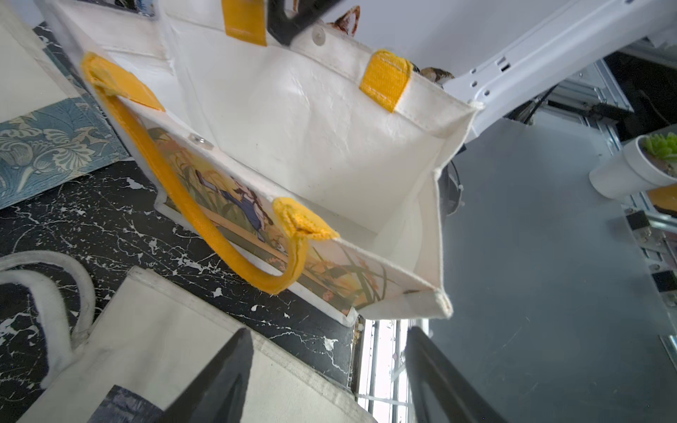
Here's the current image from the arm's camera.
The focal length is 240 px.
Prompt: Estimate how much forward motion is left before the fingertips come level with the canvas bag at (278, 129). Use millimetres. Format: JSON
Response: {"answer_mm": 222}

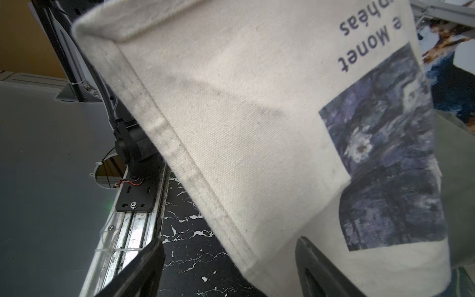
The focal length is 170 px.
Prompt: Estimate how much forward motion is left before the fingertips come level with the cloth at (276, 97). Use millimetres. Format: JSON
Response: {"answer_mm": 58}

